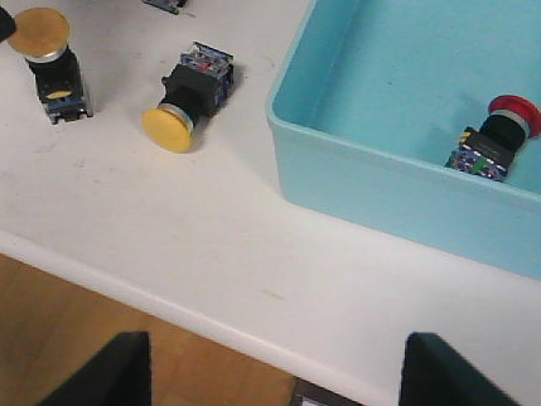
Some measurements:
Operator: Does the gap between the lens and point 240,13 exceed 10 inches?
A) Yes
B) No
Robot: A)
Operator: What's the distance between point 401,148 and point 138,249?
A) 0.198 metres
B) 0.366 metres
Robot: A)
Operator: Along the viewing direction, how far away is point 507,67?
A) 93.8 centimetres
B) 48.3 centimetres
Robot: B)
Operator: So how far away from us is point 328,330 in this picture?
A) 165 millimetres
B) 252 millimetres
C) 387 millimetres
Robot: C)
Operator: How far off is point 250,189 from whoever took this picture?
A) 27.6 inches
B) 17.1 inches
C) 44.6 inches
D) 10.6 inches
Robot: B)
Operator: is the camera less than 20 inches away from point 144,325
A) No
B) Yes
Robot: A)
